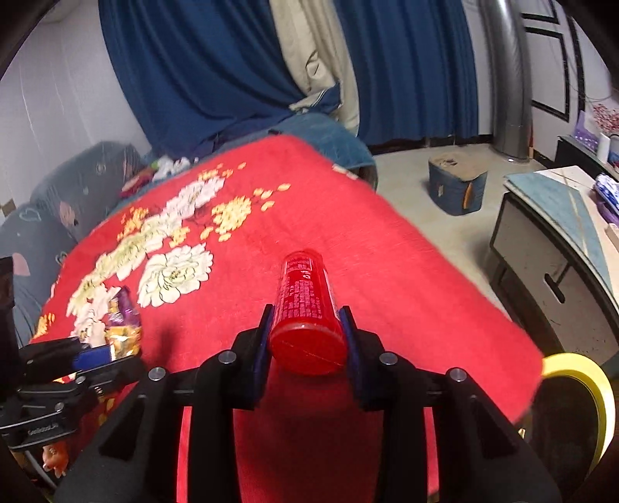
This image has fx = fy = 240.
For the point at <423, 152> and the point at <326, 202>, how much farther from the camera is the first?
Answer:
Approx. 1371 millimetres
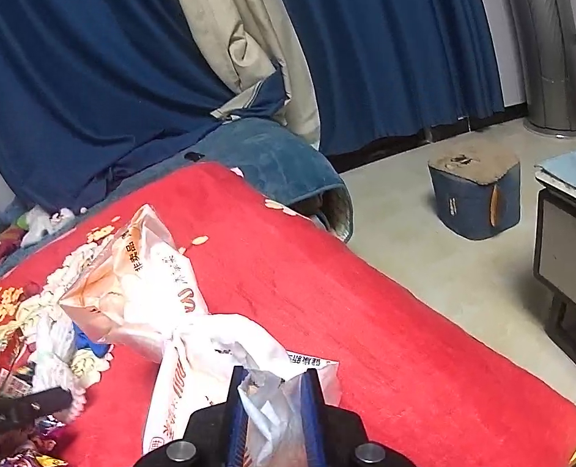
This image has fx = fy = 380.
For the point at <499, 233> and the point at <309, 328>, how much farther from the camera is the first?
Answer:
Approx. 918 millimetres
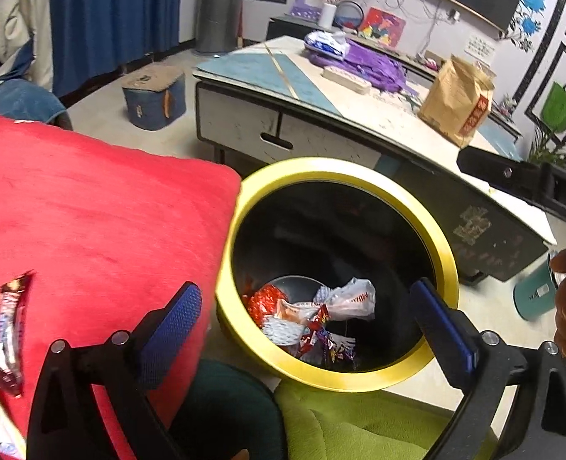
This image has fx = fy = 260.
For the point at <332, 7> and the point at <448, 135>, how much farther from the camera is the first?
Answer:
Approx. 632 millimetres
